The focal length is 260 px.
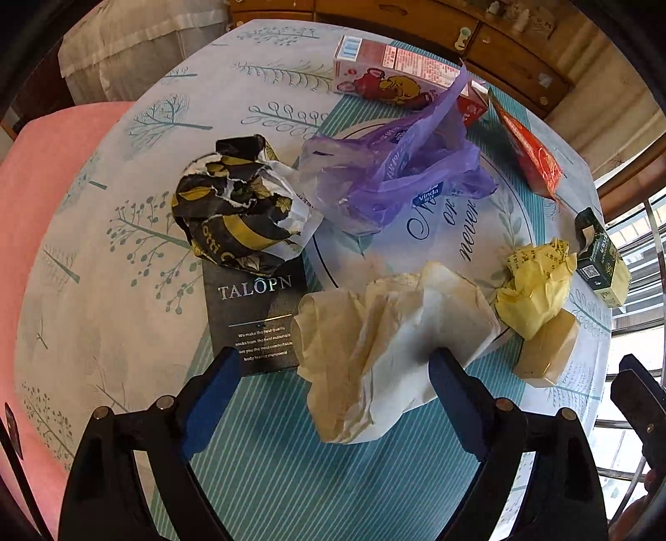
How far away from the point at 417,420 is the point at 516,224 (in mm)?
179

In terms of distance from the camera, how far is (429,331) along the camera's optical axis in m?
0.099

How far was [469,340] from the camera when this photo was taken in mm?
100

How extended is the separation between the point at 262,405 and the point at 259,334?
4.2 centimetres

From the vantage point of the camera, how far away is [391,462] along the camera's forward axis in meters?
0.127

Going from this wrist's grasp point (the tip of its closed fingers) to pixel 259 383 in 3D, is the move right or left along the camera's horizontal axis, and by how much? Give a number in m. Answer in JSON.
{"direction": "left", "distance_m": 0.041}

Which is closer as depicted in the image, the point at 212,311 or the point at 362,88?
the point at 212,311

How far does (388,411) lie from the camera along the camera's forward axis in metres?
0.101

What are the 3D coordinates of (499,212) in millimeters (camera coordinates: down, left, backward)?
(-59, -142, -178)

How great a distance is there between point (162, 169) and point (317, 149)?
0.428ft

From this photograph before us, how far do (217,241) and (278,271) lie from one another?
1.90 inches

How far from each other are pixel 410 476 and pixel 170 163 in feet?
0.949

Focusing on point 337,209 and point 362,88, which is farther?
point 362,88

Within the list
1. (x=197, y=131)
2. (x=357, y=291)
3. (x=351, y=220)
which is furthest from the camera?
(x=197, y=131)

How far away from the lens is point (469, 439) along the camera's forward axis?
6.6 cm

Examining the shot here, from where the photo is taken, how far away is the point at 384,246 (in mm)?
159

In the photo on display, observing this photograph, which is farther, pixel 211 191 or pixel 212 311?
pixel 212 311

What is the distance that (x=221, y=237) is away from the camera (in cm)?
9.6

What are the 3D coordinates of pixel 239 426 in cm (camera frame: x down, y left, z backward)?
(8.4, 5.4, -12.5)

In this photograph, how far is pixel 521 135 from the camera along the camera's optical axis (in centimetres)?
12.5

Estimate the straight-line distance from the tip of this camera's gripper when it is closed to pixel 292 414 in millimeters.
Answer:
46

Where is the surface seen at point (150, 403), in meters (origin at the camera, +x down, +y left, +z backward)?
(0.078, 0.116, -0.121)

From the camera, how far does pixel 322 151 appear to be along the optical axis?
0.137 metres

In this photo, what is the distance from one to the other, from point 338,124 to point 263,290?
148mm

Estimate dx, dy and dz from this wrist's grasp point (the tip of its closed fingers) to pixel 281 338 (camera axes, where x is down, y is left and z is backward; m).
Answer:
(-0.004, 0.027, -0.003)

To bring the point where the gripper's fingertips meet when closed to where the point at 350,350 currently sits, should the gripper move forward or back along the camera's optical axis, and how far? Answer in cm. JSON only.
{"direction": "back", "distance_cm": 2.8}

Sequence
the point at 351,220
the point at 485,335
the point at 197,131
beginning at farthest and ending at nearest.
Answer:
the point at 197,131
the point at 351,220
the point at 485,335
